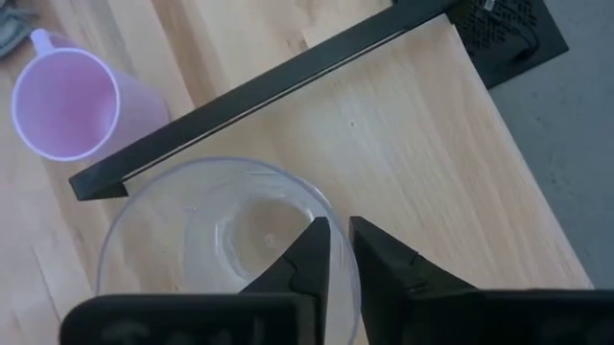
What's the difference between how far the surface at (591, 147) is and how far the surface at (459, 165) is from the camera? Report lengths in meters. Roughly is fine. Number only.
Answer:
0.91
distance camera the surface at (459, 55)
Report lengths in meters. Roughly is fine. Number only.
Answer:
0.15
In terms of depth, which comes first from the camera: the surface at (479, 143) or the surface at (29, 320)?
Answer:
surface at (479, 143)
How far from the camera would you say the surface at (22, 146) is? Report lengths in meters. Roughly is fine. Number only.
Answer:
0.33
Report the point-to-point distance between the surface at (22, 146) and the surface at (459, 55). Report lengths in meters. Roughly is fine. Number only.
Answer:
0.42
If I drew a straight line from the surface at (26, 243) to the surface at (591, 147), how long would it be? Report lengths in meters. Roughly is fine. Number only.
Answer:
1.49
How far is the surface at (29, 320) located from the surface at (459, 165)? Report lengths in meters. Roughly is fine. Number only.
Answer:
0.44
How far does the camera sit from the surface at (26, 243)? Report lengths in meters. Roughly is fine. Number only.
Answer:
0.33
